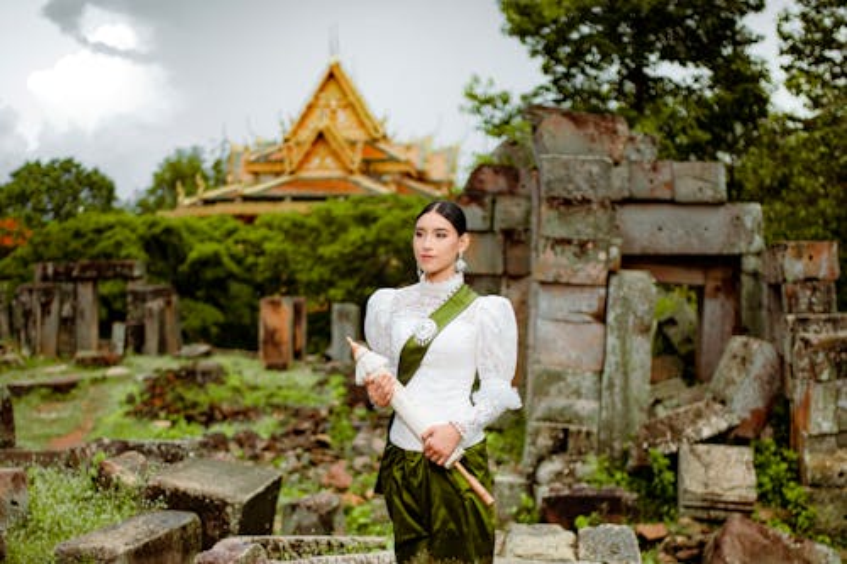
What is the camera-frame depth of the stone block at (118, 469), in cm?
573.8
